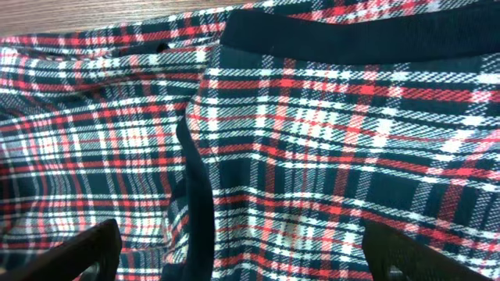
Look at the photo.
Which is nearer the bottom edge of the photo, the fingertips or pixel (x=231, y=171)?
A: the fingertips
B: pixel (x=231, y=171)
A: the fingertips
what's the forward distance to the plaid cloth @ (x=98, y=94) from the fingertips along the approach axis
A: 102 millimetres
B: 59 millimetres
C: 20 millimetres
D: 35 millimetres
B: 59 millimetres
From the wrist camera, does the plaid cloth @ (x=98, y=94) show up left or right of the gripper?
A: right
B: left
B: left
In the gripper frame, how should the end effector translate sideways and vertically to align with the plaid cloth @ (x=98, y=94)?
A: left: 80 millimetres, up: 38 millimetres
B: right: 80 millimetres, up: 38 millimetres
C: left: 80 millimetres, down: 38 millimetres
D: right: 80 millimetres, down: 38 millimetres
A: left: 80 millimetres, up: 38 millimetres
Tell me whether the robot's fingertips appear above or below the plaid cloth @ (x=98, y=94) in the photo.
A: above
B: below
B: below
